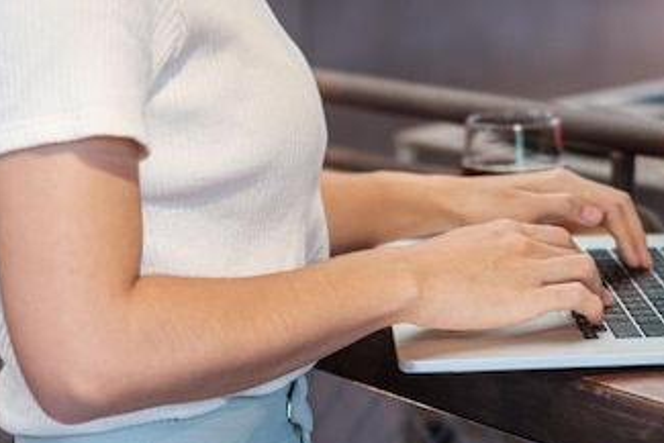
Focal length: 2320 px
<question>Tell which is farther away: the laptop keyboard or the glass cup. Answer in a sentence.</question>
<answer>Comparing how far the laptop keyboard and the glass cup are from the camera, the farther is the glass cup.</answer>
